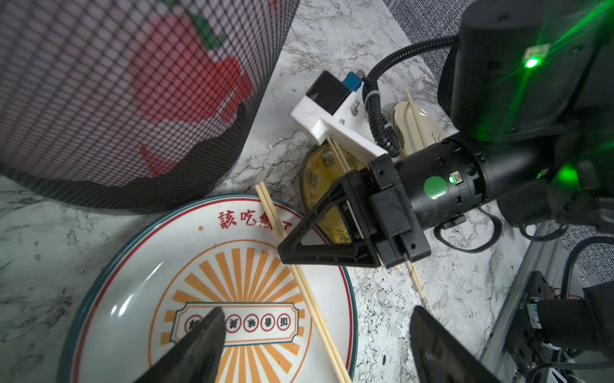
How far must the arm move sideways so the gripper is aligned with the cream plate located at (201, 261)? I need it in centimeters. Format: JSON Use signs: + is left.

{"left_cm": 9.1}

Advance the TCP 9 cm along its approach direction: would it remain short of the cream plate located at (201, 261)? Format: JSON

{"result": false}

